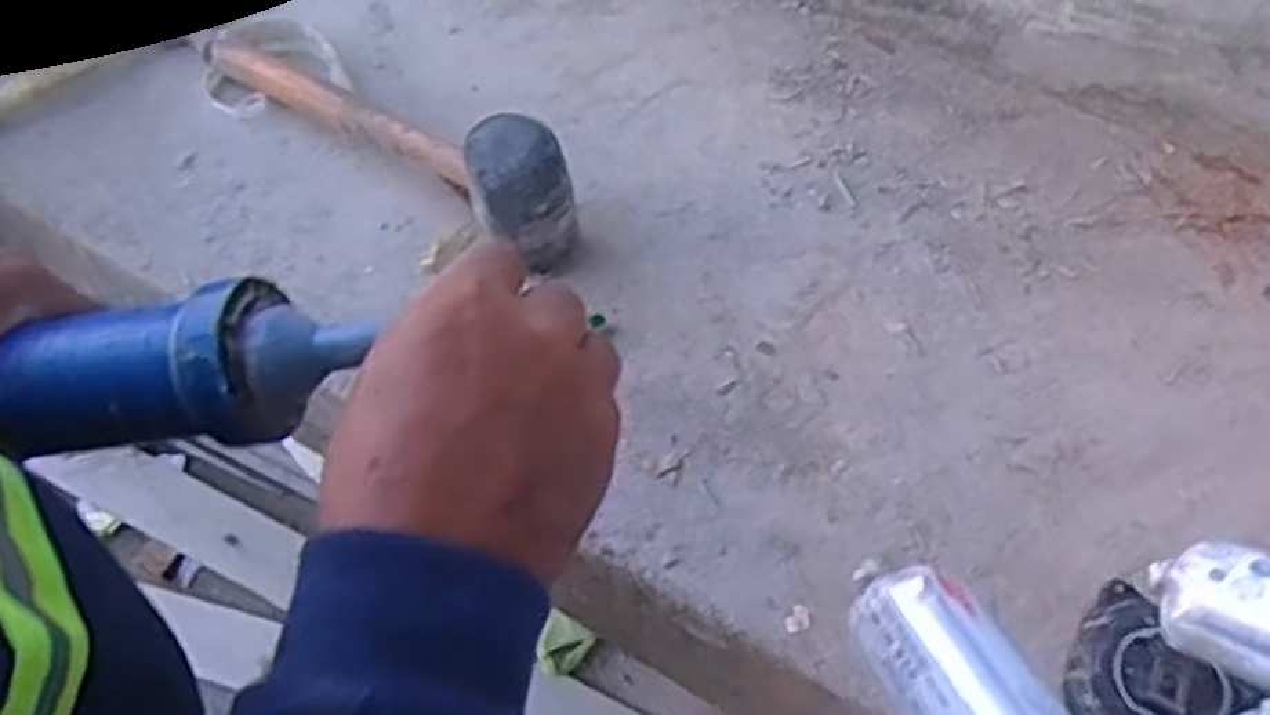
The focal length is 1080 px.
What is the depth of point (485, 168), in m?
0.689
